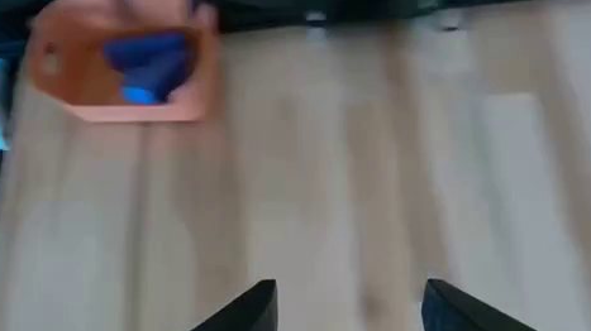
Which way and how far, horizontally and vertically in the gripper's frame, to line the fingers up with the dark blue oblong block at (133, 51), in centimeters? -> You'd move 19.0 centimeters left and 8.0 centimeters up.
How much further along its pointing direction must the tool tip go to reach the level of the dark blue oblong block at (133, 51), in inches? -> Roughly 14.1 inches.
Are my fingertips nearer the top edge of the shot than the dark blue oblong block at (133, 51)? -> No.
